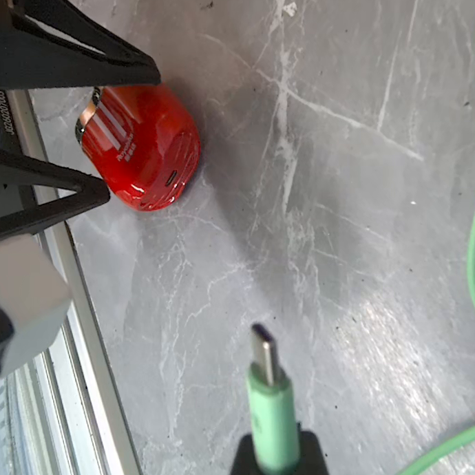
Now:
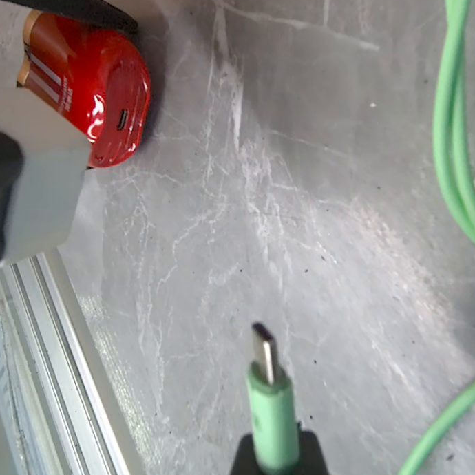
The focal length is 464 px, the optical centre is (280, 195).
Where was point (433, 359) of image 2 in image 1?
[442, 417]
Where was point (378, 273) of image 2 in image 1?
[402, 340]
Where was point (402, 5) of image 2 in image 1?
[446, 131]
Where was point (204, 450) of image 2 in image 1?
out of view
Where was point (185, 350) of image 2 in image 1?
[208, 380]
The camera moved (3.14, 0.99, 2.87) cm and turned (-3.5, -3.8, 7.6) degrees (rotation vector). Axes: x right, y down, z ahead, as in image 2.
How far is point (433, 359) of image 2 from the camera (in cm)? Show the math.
Match in image 1: (442, 417)
Lens distortion: small, but non-square pixels can throw off triangulation
Estimated depth ≈ 12.7 cm
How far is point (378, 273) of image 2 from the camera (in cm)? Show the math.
Match in image 1: (402, 340)
Lens distortion: small, but non-square pixels can throw off triangulation
Estimated depth ≈ 13.7 cm
